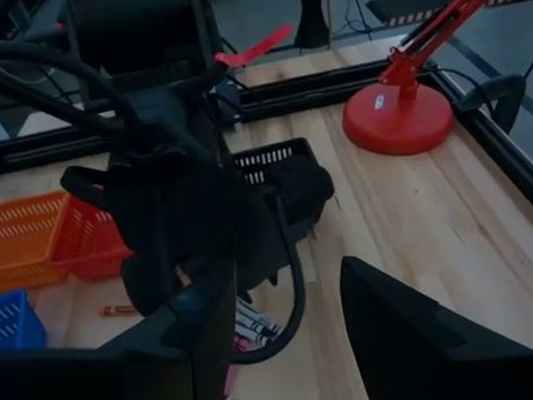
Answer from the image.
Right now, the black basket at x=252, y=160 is 15 inches from the gripper tips.
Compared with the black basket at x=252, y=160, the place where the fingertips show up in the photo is lower.
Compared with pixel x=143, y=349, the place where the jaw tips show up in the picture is higher.
